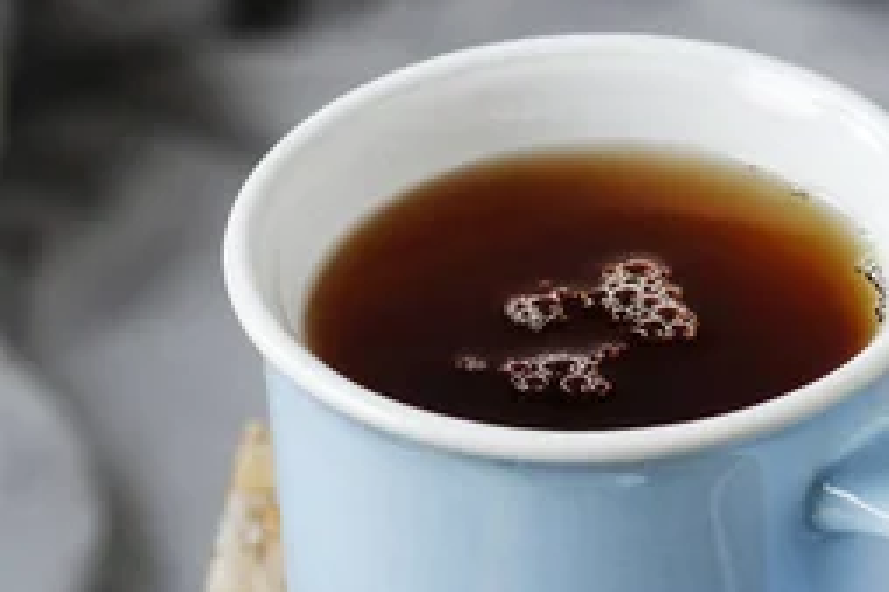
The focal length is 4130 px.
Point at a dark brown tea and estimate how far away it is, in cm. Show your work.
Pixel: (593, 288)
Opposite edges: (313, 303), (873, 281)
Size in pixels = sqrt((873 - 313)^2 + (303 - 281)^2) = 560 px
Actual size: about 7.0 cm
Distance from the camera = focal length * actual size / size in pixels = 4130 * 7.0 / 560 = 51.6 cm
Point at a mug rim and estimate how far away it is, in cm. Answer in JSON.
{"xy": [624, 439], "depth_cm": 46.1}
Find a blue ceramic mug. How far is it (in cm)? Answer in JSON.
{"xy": [645, 555], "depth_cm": 47.2}
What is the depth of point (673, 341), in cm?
50.5
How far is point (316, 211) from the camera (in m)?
0.52
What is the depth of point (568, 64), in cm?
53.6
